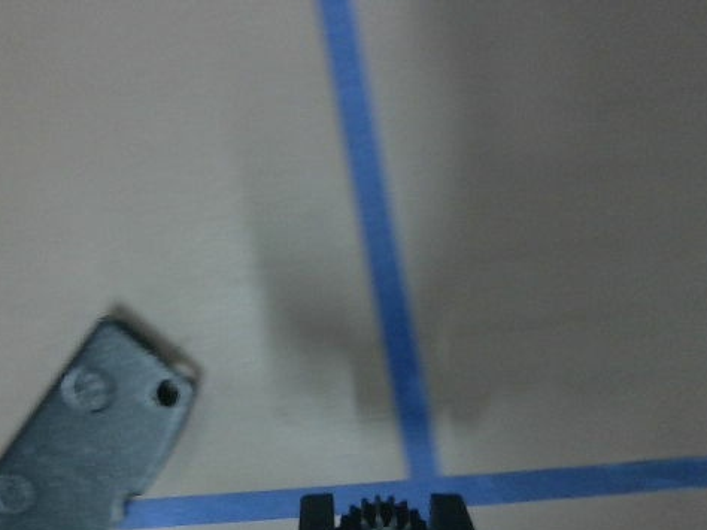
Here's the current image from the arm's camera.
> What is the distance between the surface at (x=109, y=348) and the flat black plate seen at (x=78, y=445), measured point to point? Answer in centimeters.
They're about 3.3 cm apart.
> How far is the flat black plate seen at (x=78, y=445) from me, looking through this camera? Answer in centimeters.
Depth: 21.4 cm.
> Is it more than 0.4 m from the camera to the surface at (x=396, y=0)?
No
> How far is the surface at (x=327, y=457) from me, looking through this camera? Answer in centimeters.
Its depth is about 22.0 cm.
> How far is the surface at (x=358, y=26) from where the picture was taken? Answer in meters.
Looks like 0.198 m.
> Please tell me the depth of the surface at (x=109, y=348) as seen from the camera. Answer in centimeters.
That's 21.1 cm.
